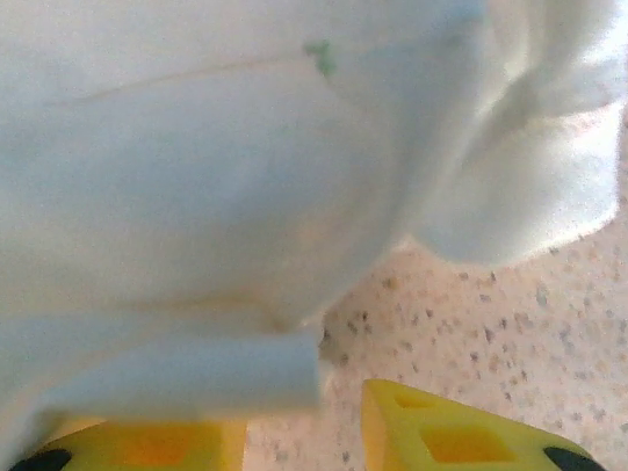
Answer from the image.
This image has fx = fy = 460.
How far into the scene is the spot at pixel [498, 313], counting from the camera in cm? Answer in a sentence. The spot at pixel [498, 313] appears at a camera distance of 12.2cm.
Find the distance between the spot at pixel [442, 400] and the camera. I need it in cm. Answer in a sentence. The distance between the camera and the spot at pixel [442, 400] comes out to 7.9cm.
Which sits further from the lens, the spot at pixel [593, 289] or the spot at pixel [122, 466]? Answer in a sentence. From the camera's viewpoint, the farther of the spot at pixel [122, 466] and the spot at pixel [593, 289] is the spot at pixel [593, 289].
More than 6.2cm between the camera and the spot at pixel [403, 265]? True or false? True.
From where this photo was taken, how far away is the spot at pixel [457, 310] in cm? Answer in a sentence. Judging by eye, the spot at pixel [457, 310] is 12.1cm from the camera.
